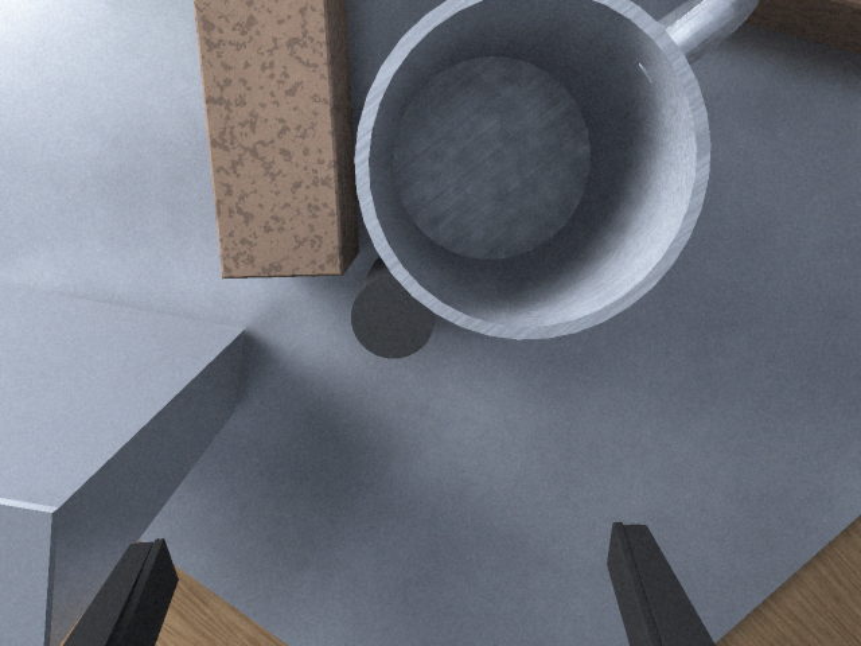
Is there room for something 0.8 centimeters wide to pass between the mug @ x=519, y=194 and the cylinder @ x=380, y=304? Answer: nope
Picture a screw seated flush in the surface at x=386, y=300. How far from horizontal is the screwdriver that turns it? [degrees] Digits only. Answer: 90
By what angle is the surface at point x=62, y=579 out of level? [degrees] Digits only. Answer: 90
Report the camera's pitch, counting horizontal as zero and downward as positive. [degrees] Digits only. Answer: 76
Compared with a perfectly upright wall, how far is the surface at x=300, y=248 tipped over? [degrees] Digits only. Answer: 90
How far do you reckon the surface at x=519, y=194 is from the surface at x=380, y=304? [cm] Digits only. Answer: 7.8
